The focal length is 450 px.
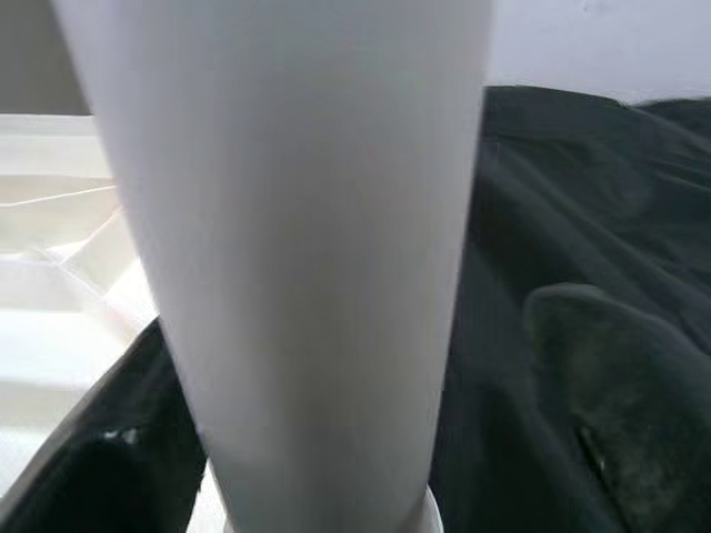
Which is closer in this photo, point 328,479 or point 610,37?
point 328,479

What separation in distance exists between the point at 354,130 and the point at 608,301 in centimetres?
5.8

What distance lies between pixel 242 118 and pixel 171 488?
1.95 inches

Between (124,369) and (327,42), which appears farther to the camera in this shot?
(124,369)

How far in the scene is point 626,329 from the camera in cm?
7.1

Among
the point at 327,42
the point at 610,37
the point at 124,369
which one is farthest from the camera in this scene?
the point at 610,37

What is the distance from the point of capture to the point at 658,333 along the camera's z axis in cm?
6.9

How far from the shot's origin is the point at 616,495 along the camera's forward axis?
6.6 cm

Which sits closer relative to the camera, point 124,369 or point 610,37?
point 124,369

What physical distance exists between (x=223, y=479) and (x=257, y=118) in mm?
52

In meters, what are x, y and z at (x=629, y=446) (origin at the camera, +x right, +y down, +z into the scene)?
(0.040, 0.027, 0.064)

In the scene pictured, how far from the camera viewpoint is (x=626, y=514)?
0.064 metres

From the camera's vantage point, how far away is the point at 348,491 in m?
0.062

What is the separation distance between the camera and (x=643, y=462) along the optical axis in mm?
63

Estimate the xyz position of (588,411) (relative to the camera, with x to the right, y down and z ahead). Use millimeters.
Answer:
(37, 24, 70)

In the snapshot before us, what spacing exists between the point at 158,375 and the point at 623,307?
0.245 feet

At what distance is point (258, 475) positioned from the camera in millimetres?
62

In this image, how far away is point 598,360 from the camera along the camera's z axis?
0.072 meters

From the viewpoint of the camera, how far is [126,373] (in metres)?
0.064

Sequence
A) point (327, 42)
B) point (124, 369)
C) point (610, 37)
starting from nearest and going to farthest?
point (327, 42) → point (124, 369) → point (610, 37)

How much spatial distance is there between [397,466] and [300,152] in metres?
0.047

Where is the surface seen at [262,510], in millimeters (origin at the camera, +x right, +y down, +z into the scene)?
(-13, 36, 64)
